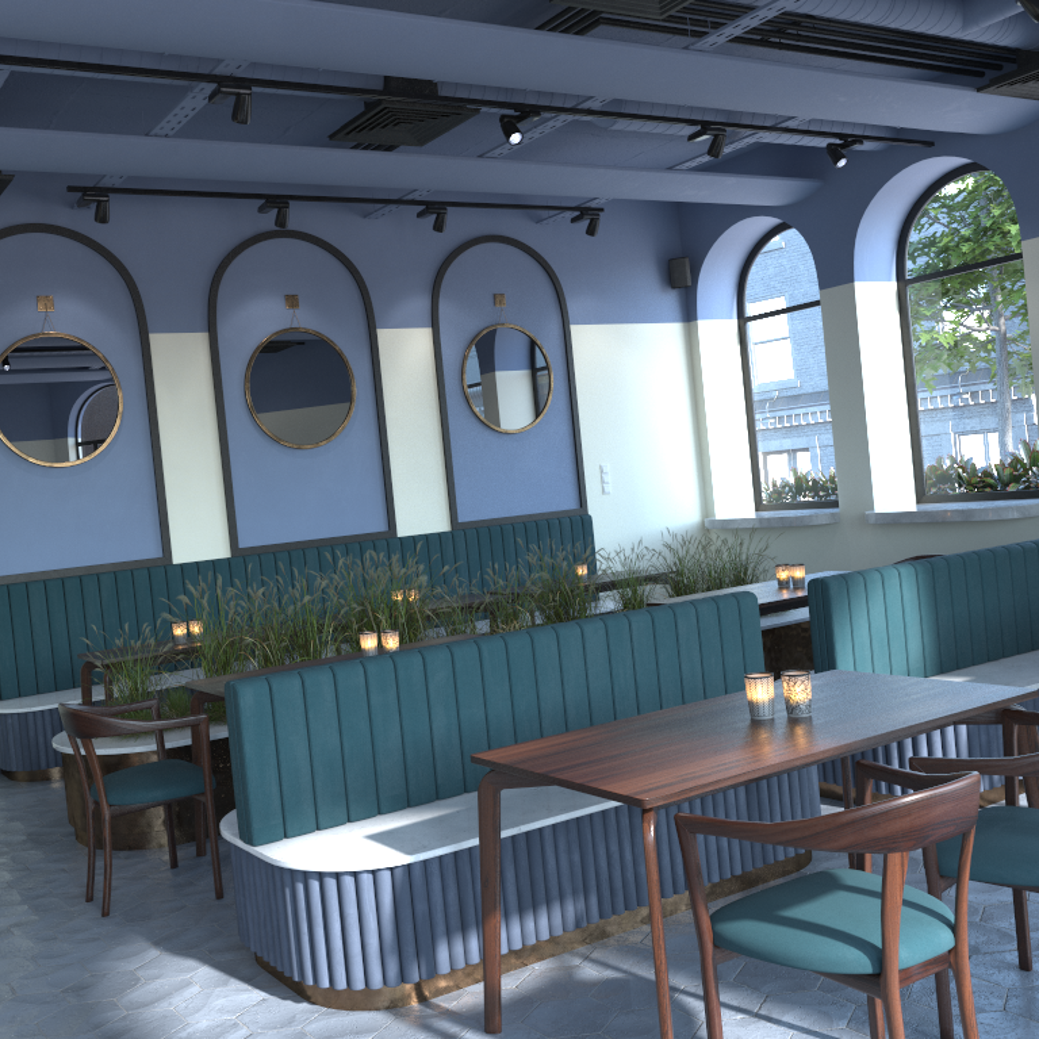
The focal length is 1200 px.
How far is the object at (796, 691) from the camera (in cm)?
329.9
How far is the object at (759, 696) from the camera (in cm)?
332.0
